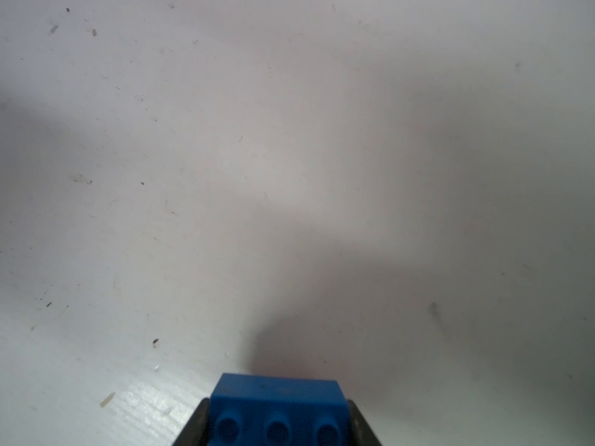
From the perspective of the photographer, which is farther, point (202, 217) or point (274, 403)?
point (202, 217)

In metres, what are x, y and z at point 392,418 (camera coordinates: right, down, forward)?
(0.041, 0.081, 0.115)

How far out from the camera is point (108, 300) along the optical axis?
0.341 feet

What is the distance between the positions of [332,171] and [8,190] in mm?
142

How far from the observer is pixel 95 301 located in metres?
0.10

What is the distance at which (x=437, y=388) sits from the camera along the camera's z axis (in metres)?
0.12

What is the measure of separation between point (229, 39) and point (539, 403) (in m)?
0.20

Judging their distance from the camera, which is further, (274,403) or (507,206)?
(507,206)

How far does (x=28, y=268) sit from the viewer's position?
101mm

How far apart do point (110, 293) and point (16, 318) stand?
0.141 feet

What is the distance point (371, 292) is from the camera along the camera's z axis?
11.3cm

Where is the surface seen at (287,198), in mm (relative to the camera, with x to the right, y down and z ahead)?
(-5, -10, 110)

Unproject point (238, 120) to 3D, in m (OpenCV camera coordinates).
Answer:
(-0.026, -0.042, 0.107)

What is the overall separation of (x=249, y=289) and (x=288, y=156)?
0.06 metres

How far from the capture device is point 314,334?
0.366 ft

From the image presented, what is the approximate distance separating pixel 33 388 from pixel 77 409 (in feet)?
0.07

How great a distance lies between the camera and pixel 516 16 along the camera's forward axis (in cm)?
11.7

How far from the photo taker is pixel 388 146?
0.372 ft

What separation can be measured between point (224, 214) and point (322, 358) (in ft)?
0.24

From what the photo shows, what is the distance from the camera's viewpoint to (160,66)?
104mm

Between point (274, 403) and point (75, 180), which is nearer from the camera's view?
point (274, 403)
